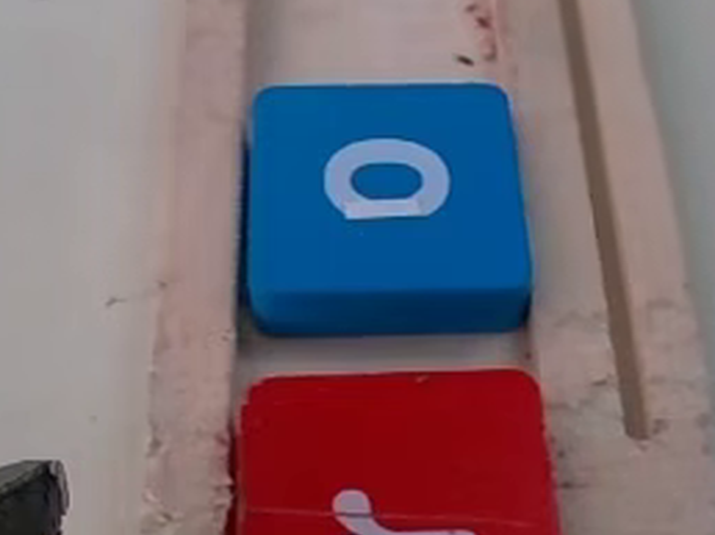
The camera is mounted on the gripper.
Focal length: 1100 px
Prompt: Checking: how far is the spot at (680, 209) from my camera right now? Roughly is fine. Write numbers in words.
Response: one hundred forty-two millimetres

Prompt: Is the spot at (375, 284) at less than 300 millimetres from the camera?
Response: yes

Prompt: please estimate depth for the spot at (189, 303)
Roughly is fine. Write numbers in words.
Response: one hundred twenty-five millimetres

